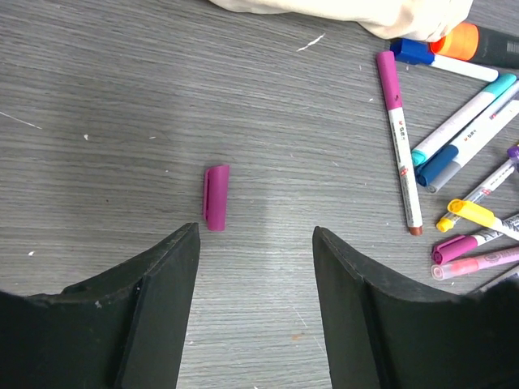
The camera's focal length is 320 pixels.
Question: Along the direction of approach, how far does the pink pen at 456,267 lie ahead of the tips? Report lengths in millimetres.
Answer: 38

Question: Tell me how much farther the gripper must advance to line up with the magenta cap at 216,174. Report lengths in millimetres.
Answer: 53

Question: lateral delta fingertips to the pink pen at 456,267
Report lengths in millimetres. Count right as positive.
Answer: +166

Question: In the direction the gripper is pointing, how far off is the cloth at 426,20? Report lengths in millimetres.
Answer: 145

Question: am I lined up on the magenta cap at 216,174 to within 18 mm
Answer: No

